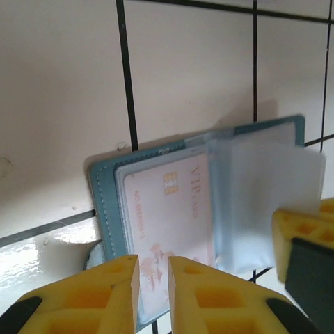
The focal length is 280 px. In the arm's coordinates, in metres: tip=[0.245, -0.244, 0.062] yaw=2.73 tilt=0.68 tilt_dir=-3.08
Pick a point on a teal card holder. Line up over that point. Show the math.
Teal card holder: pixel (106, 202)
Where the gripper would land: (91, 223)
Error right in the picture ~ 0.007 m
Error up in the picture ~ 0.011 m
Picture right, in the arm's axes = (cos(yaw), sin(yaw)) = (cos(2.73), sin(2.73)) = (-0.916, 0.400)
Picture up, in the arm's axes = (-sin(yaw), cos(yaw)) = (-0.400, -0.916)
Move = error right * picture right + error up * picture up = 0.007 * (-0.916, 0.400) + 0.011 * (-0.400, -0.916) = (-0.011, -0.007) m
New position = tip + move = (0.245, -0.244) + (-0.011, -0.007) = (0.234, -0.251) m
Length of the move = sqrt((-0.011)**2 + (-0.007)**2) = 0.013 m
Already lined up (within 0.02 m)? 0.013 < 0.02, so yes
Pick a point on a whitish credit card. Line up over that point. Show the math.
Whitish credit card: pixel (168, 209)
Where the gripper would land: (91, 223)
Error right in the picture ~ 0.043 m
Error up in the picture ~ 0.000 m
Picture right, in the arm's axes = (cos(yaw), sin(yaw)) = (cos(2.73), sin(2.73)) = (-0.916, 0.400)
Picture up, in the arm's axes = (-sin(yaw), cos(yaw)) = (-0.400, -0.916)
Move = error right * picture right + error up * picture up = 0.043 * (-0.916, 0.400) + 0.000 * (-0.400, -0.916) = (-0.039, 0.017) m
New position = tip + move = (0.245, -0.244) + (-0.039, 0.017) = (0.206, -0.227) m
Length of the move = sqrt((-0.039)**2 + 0.017**2) = 0.043 m
Already lined up (within 0.02 m)? 0.043 >= 0.02, so no
